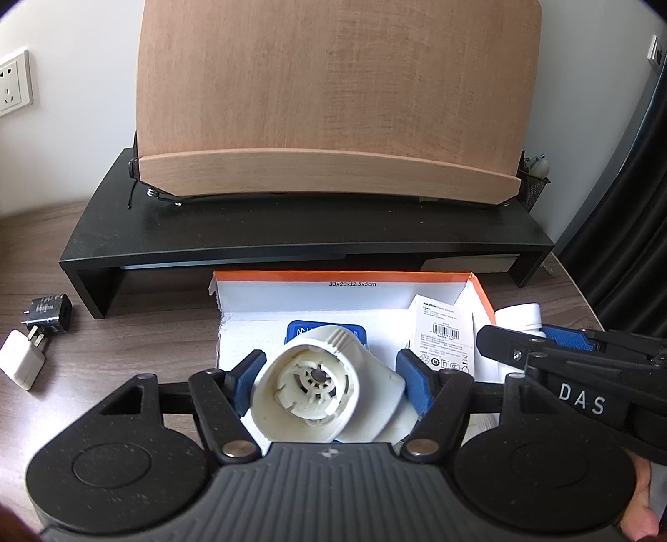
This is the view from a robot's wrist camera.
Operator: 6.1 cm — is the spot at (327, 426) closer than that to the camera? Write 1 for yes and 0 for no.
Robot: 0
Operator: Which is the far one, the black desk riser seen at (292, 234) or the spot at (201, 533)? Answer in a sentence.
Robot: Out of the black desk riser seen at (292, 234) and the spot at (201, 533), the one further from the camera is the black desk riser seen at (292, 234).
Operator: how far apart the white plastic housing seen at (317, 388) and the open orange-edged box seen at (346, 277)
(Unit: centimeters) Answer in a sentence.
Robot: The distance separating the white plastic housing seen at (317, 388) and the open orange-edged box seen at (346, 277) is roughly 13.6 cm.
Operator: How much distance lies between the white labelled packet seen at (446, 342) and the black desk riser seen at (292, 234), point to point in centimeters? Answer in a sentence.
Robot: The distance from the white labelled packet seen at (446, 342) to the black desk riser seen at (292, 234) is 14.9 cm.
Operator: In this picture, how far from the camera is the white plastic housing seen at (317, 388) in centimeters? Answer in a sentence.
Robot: The camera sees the white plastic housing seen at (317, 388) at a depth of 12.0 cm.
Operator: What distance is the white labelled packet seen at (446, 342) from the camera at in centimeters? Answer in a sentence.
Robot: From the viewpoint of this photo, the white labelled packet seen at (446, 342) is 23.8 cm away.
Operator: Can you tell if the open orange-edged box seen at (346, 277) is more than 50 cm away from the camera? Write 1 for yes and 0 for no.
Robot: 0
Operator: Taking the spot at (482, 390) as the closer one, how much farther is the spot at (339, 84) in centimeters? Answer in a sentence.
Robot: Depth-wise, the spot at (339, 84) exceeds the spot at (482, 390) by 12.4 cm.
